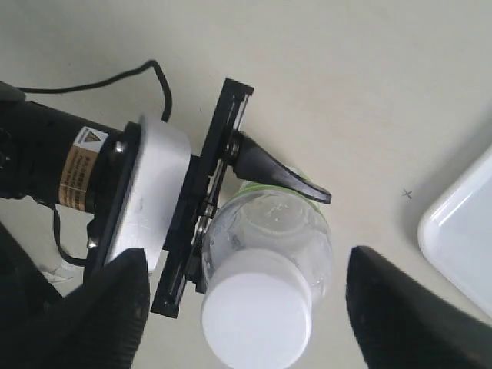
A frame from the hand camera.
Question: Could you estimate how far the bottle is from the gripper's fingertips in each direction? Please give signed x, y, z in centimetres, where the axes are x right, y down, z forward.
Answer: (0.7, -0.1, 3.2)

